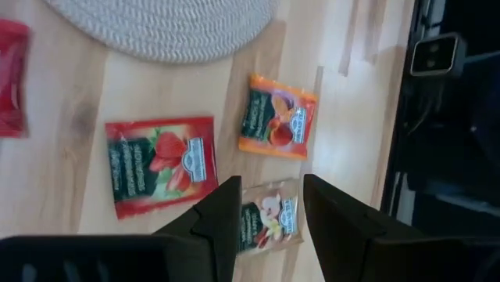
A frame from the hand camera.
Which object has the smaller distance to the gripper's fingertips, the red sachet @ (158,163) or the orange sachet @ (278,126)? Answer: The red sachet
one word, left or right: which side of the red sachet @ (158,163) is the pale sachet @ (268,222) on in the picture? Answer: Right
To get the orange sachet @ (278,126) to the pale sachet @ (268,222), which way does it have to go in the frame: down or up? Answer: Down
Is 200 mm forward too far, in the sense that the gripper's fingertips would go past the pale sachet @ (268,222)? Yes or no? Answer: Yes
